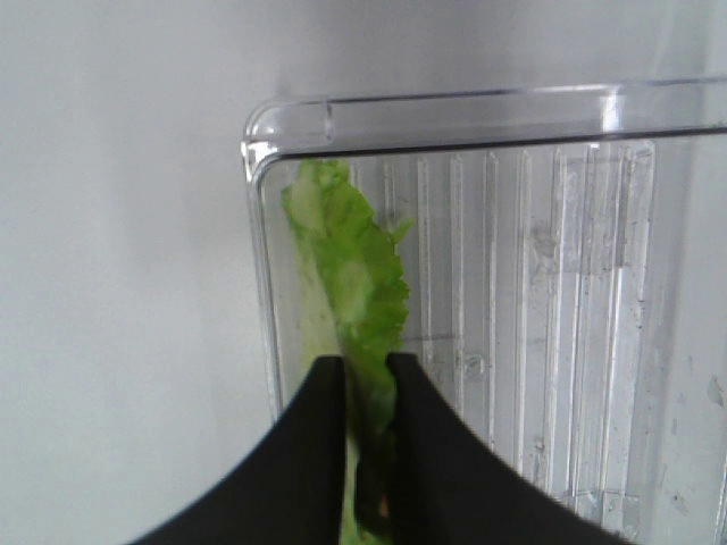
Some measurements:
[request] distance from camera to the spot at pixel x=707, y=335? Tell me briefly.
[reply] Depth: 0.208 m.
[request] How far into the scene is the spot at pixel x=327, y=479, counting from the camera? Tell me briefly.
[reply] 0.086 m from the camera.
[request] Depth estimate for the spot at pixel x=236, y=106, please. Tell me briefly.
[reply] I'd say 0.174 m.
